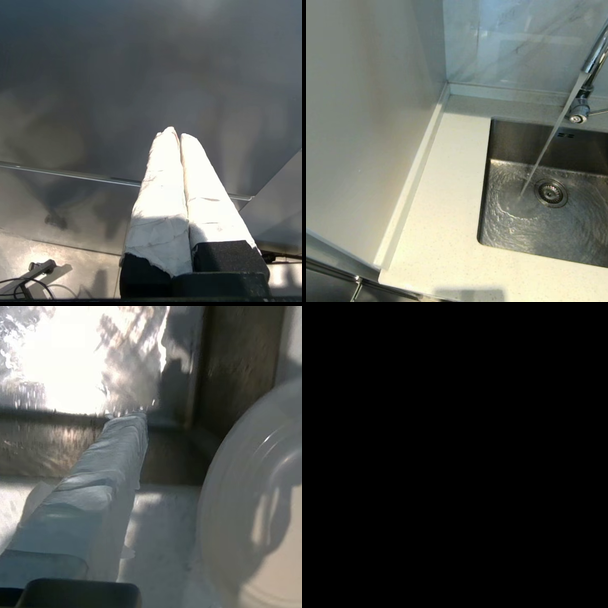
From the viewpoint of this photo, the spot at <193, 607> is 0.245m away.
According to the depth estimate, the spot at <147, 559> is 0.235m from the camera.
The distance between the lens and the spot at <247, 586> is 0.233m.
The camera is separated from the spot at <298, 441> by 0.219m.
